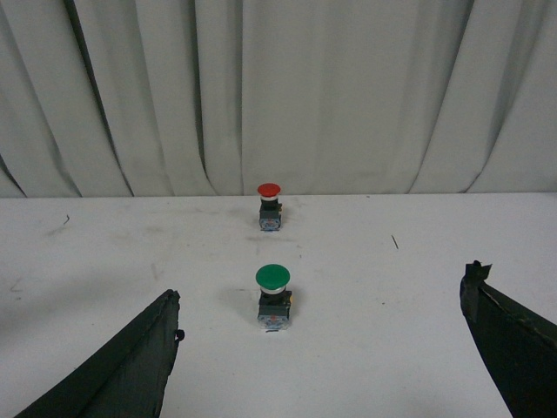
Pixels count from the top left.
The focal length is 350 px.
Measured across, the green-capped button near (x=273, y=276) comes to 1.5 in.
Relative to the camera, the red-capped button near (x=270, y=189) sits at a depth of 22.7 in.
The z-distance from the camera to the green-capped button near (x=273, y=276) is 15.2 in.
